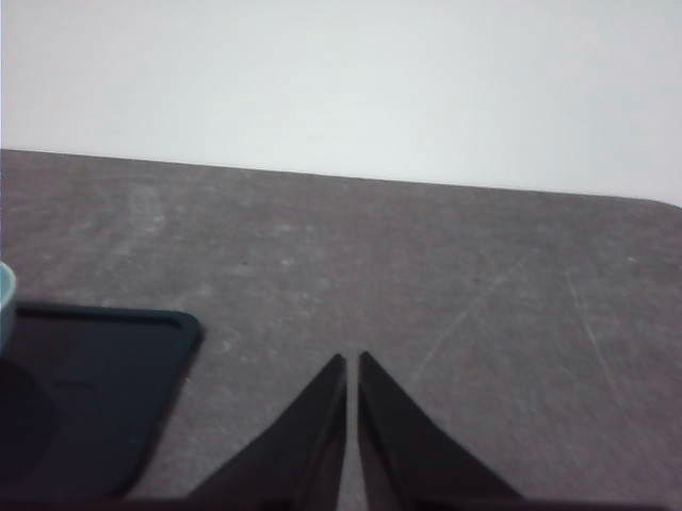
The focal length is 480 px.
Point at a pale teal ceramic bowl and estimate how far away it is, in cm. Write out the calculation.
Position in the image: (7, 281)
Edge pixels: (7, 266), (7, 341)
Size in the image = 341 - 266 = 75 px
True size ≈ 4.8 cm
Distance from the camera = focal length · true size / size in the image = 480 · 4.8 / 75 = 30.7 cm
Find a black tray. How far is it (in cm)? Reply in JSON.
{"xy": [91, 375], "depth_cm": 31.0}
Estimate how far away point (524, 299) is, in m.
0.443
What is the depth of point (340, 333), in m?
0.375
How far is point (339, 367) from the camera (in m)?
0.112
